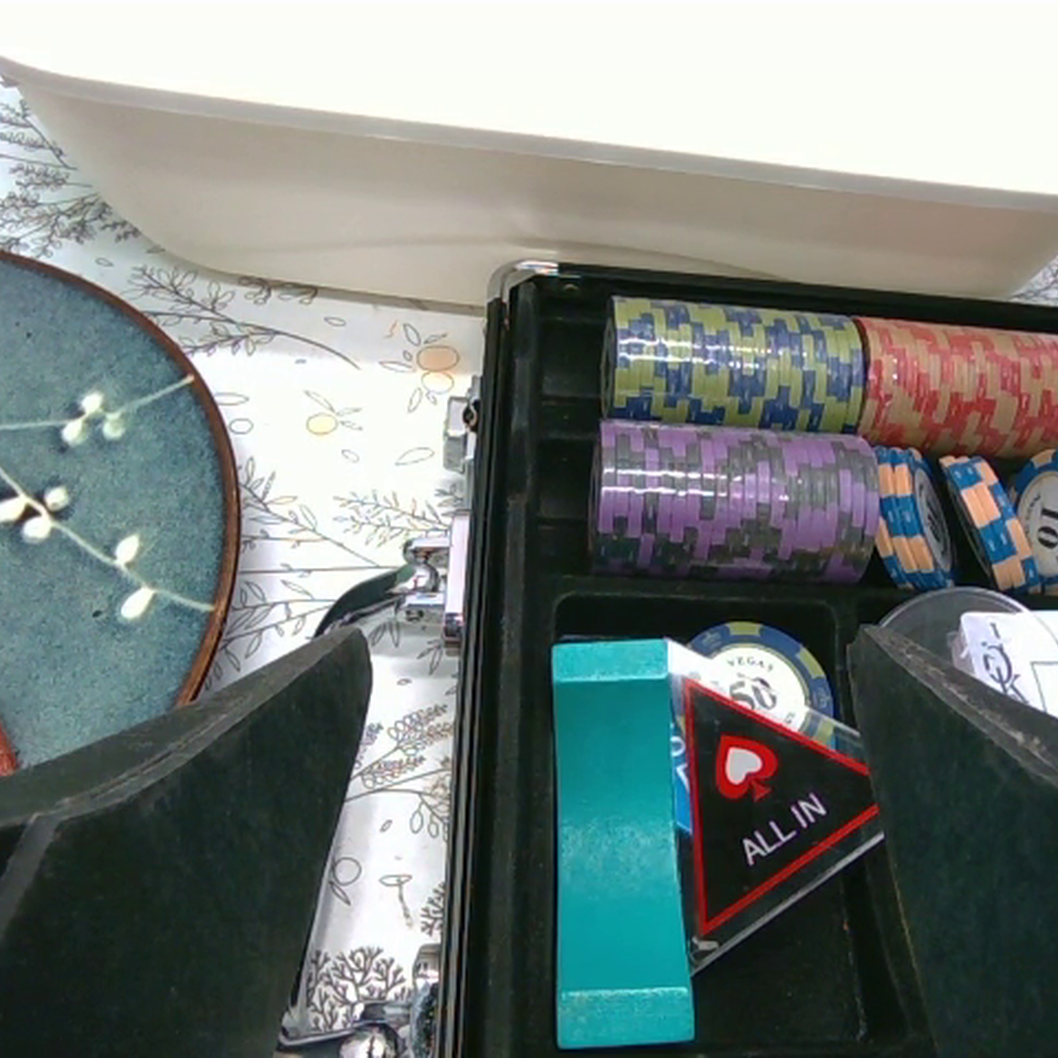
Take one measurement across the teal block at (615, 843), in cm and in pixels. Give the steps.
Physical size ≈ 2.4 cm
Edges: (558, 844), (672, 843)
Size in pixels = √((672 - 558)² + (844 - 843)²) = 114 px
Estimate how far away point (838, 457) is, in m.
0.207
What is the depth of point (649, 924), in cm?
16.6
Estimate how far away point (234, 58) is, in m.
0.205
